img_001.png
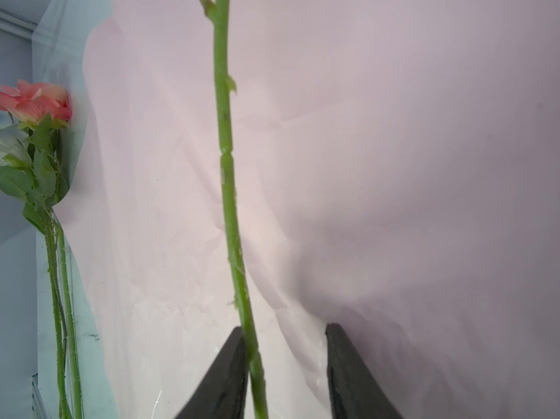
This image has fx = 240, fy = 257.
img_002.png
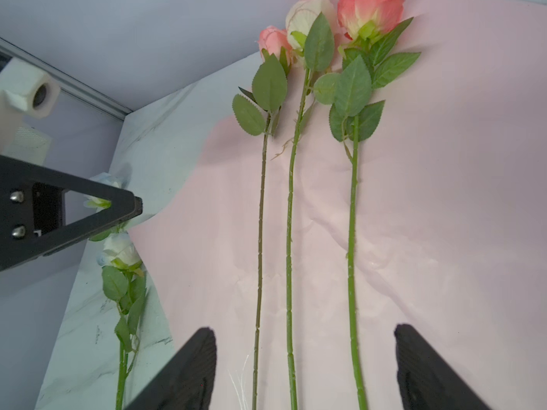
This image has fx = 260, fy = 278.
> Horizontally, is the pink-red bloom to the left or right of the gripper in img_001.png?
left
